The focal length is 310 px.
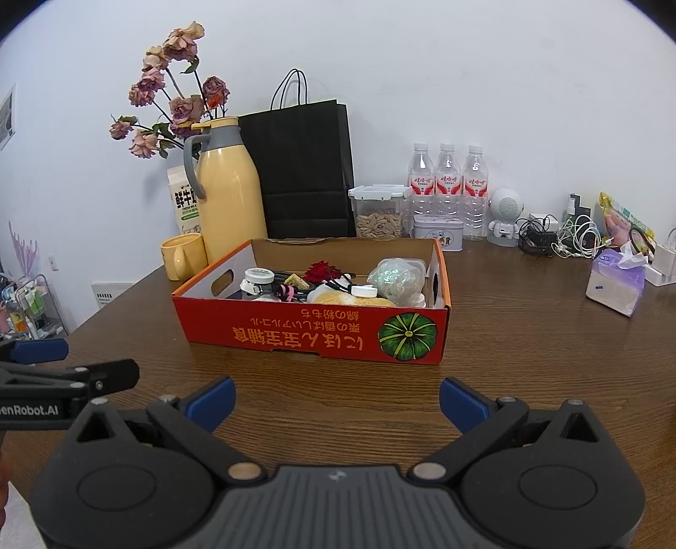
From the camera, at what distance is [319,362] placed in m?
0.340

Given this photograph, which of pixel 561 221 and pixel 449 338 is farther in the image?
pixel 561 221

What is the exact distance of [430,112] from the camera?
0.604 metres

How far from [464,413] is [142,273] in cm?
122.1

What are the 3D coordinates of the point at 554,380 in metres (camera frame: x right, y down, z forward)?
(0.229, 0.080, 0.270)

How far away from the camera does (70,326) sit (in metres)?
1.378

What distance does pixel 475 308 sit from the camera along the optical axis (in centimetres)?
41.4

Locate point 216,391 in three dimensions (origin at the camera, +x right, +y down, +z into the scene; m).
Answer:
(-0.047, 0.033, 0.112)

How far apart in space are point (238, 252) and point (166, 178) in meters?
0.575

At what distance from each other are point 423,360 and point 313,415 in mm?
126

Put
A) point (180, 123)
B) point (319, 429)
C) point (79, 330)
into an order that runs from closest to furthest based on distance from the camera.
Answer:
point (319, 429), point (79, 330), point (180, 123)

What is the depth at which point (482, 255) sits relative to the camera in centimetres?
59.7

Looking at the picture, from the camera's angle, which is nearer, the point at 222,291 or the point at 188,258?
the point at 222,291

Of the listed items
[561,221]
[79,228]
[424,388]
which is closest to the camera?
[424,388]

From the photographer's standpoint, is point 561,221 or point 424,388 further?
point 561,221

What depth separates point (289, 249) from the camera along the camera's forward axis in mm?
536

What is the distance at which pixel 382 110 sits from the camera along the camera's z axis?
626mm

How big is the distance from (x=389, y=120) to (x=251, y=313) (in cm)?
57.4

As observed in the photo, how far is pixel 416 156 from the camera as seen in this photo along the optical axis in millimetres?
646

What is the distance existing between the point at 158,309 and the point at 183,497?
1.737 feet

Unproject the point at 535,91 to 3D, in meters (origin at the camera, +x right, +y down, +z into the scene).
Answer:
(0.466, -0.508, 0.503)

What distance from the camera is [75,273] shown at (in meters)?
1.135

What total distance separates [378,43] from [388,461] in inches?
31.47
